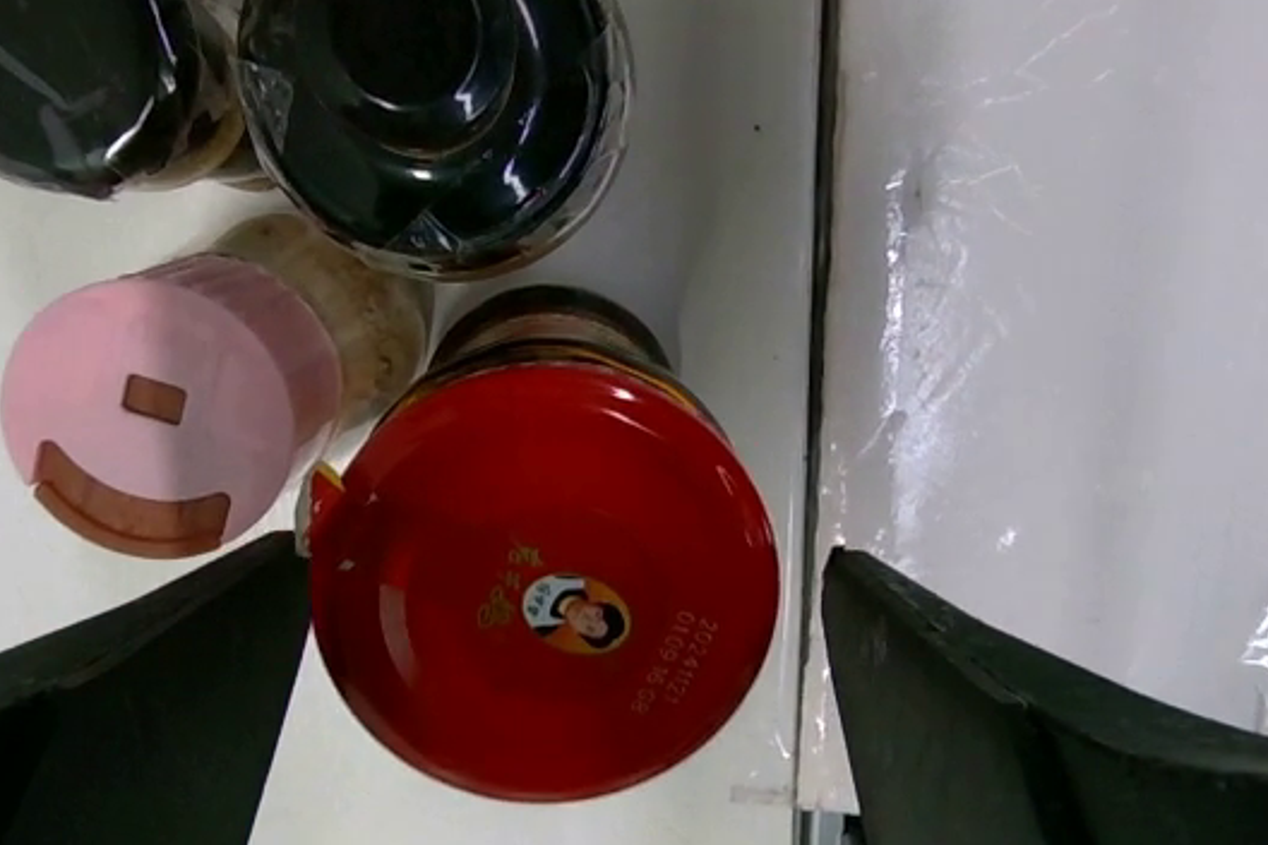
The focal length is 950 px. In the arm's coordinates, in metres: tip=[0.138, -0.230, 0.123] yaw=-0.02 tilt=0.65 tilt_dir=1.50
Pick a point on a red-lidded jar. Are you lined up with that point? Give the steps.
Red-lidded jar: pixel (541, 579)
Spot straight below the gripper: (562, 560)
Offset right in the image ≈ -0.003 m
Offset up in the image ≈ 0.004 m
Image right, in the arm's axes = (cos(yaw), sin(yaw)) = (cos(-0.02), sin(-0.02)) = (1.000, -0.020)
Image up, in the arm's axes = (-sin(yaw), cos(yaw)) = (0.020, 1.000)
Move = offset right × image right + offset up × image up = -0.003 × (1.000, -0.020) + 0.004 × (0.020, 1.000) = (-0.003, 0.004) m
Goal = tip + move = (0.138, -0.230) + (-0.003, 0.004) = (0.135, -0.226) m
Length of the move = √((-0.003)² + 0.004²) = 0.005 m
Lined up (within 0.02 m)? 0.005 < 0.02, so yes
